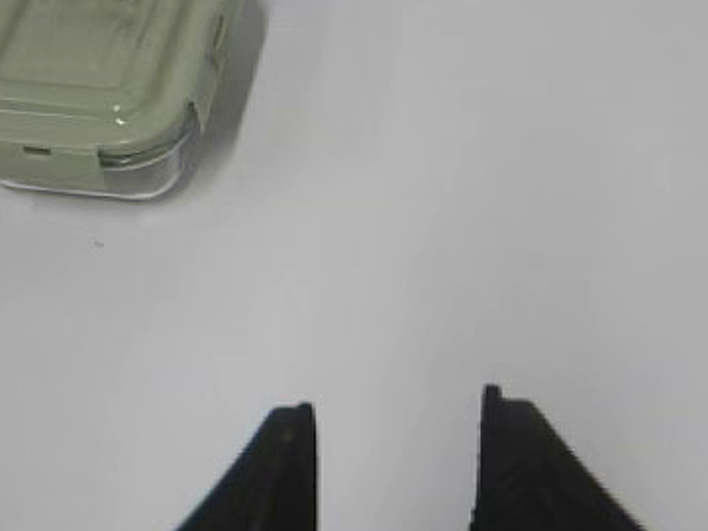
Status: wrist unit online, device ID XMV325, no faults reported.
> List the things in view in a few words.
Green-lidded container, white surface, dark gripper fingers.
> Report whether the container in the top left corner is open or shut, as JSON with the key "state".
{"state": "shut"}
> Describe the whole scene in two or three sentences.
A clear container with a pale green lid sits on a plain white surface, partly cut off at the top left corner. Two dark gripper fingers reach in from the bottom edge. The rest of the surface is almost empty.
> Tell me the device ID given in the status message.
The device ID is XMV325.
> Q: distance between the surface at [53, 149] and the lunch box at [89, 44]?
49 millimeters
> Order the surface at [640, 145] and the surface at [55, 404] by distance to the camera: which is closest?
The surface at [55, 404]
